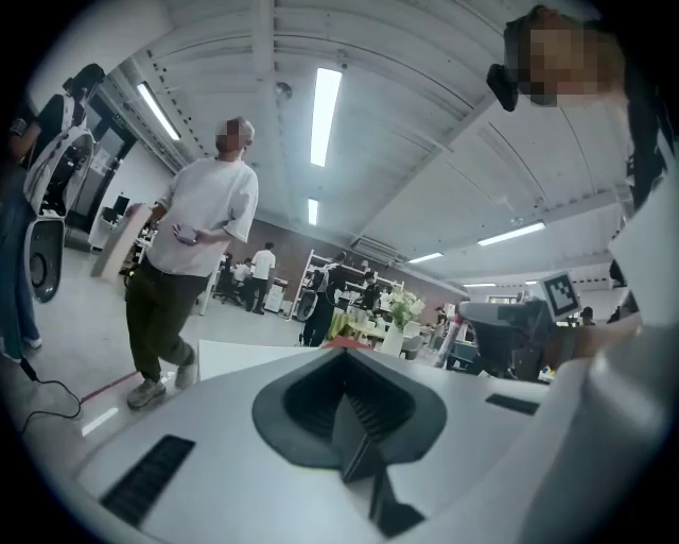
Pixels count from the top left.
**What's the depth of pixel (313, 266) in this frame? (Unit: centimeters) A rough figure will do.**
449 cm

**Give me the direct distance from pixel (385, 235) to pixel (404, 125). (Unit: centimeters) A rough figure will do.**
306 cm

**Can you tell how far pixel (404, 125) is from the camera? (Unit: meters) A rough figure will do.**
1.17 m

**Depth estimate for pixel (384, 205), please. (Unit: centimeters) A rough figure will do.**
278 cm

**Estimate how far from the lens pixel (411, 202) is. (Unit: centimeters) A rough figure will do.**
260 cm

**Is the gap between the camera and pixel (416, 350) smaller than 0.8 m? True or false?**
false

